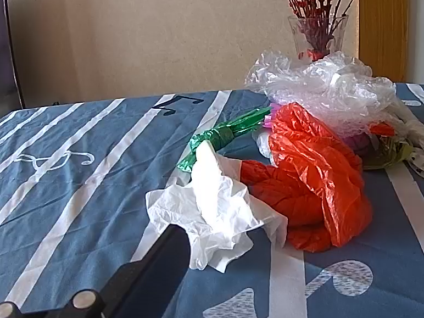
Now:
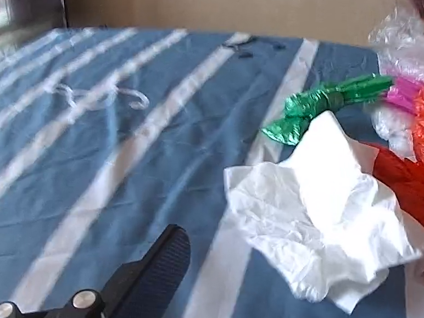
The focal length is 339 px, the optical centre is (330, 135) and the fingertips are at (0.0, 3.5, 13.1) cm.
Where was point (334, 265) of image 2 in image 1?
[211, 242]
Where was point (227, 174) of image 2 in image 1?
[147, 197]
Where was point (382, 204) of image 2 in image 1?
[237, 194]
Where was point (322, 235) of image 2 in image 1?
[211, 228]
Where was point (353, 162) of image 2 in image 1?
[218, 170]
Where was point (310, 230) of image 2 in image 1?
[203, 226]
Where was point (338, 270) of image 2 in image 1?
[212, 244]
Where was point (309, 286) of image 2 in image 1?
[196, 259]
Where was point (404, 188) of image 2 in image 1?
[263, 185]
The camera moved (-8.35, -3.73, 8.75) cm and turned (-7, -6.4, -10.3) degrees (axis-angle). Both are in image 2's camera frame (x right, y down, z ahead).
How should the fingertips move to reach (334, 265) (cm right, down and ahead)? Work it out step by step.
Match in image 1: (211, 242)
Lens distortion: too large to triangulate
Depth ≈ 18.8 cm
Right of the camera ≈ 0.3 cm
Down from the camera ≈ 7.6 cm
From the fingertips = (right, down, depth) − fingertips = (0.3, 7.6, 18.8) − (0.0, 3.5, 13.1) = (0.3, 4.1, 5.7) cm
Is that point where the fingertips would close? no
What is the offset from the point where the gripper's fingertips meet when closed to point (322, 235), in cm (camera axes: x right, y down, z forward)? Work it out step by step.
Match in image 1: (211, 228)
Lens distortion: too large to triangulate
Depth ≈ 21.9 cm
Right of the camera ≈ -0.6 cm
Down from the camera ≈ 6.7 cm
From the fingertips = (right, down, depth) − fingertips = (-0.6, 6.7, 21.9) − (0.0, 3.5, 13.1) = (-0.6, 3.2, 8.8) cm
Is that point where the fingertips would close? no
